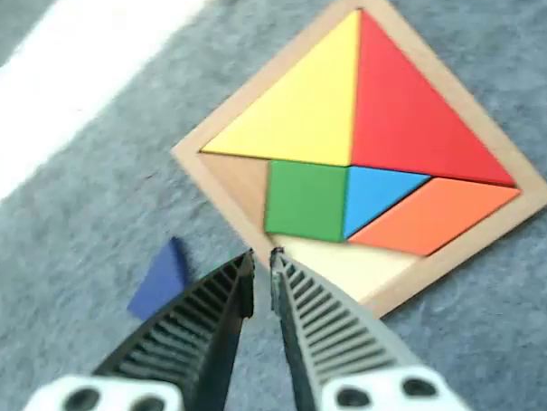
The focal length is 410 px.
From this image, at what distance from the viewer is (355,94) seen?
0.599 feet

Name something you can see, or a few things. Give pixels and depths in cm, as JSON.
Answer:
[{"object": "yellow triangle", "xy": [298, 109], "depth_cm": 18.7}, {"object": "orange parallelogram", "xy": [434, 217], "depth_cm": 18.3}, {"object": "dark blue triangle", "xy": [161, 278], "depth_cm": 20.4}, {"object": "light blue triangle", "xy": [372, 190], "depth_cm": 18.5}, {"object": "red triangle", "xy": [407, 113], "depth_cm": 18.0}, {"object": "cream triangle", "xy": [353, 268], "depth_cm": 19.6}]

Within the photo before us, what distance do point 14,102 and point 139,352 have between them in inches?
7.72

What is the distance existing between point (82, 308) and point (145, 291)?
4.5cm

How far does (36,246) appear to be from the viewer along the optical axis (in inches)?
8.85

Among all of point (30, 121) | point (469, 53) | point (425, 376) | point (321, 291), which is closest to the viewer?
point (425, 376)

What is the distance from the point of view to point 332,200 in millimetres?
188

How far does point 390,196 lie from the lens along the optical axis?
184 millimetres

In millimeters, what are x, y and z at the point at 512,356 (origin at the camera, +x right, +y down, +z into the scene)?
(110, 69, 189)

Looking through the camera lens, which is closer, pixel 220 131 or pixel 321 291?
pixel 321 291

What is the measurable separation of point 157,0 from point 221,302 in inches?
6.55

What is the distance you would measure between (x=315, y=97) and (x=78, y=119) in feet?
0.415

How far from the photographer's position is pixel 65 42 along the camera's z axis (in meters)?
0.214

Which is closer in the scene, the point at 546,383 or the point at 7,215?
the point at 546,383

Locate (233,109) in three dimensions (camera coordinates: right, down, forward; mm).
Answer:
(-19, -46, 193)

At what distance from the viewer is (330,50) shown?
0.183 m

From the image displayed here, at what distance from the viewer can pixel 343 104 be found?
18.4 cm

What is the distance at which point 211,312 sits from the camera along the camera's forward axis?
101 mm
